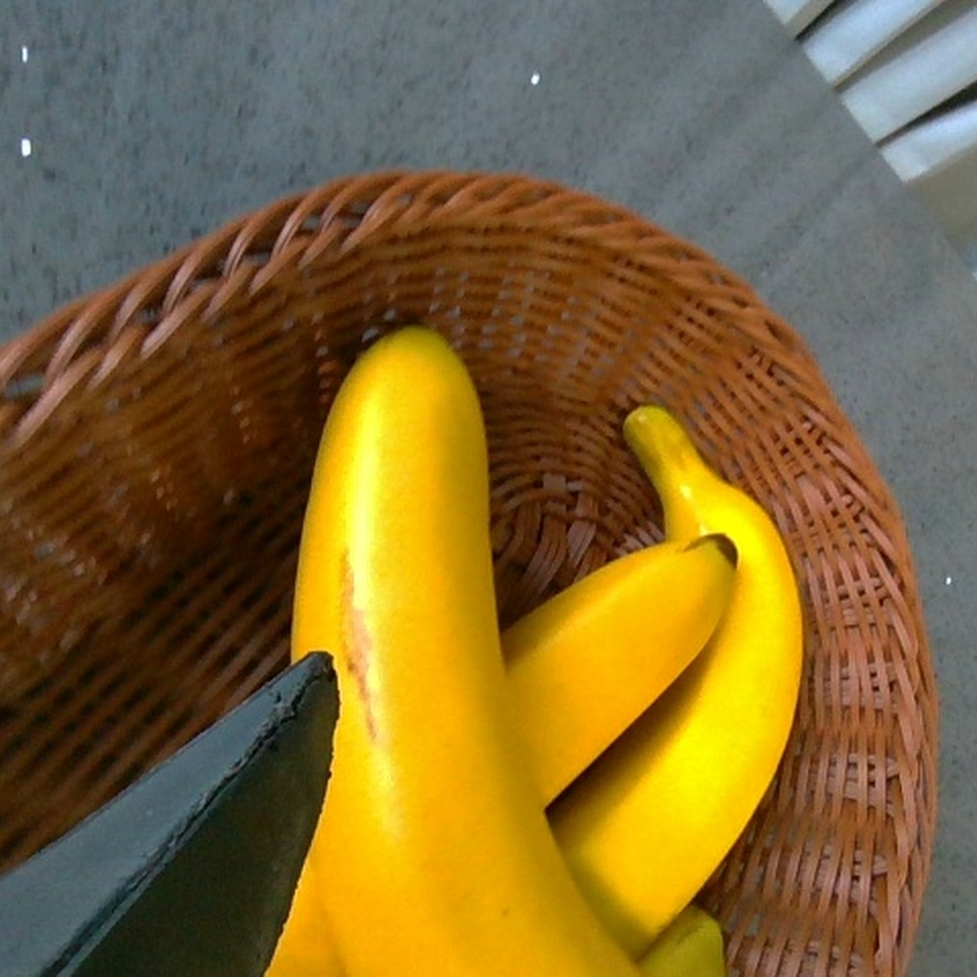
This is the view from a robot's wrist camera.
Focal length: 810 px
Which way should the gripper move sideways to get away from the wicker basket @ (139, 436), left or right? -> right
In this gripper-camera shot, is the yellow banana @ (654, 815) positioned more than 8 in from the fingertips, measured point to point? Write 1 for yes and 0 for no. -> 0
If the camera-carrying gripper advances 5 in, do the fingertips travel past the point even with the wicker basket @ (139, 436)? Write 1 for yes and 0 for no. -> 1
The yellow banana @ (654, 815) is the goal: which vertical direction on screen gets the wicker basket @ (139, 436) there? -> down
